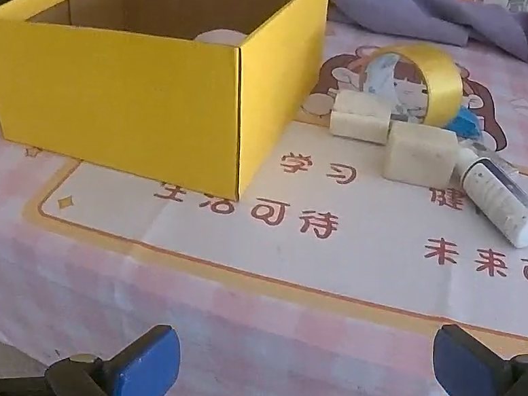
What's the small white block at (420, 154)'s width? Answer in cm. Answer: 5.3 centimetres
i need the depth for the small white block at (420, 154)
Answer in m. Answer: 0.369 metres
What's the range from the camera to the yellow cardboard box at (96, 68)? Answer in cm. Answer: 31.2 centimetres
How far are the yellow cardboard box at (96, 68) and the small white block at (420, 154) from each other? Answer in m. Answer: 0.240 metres
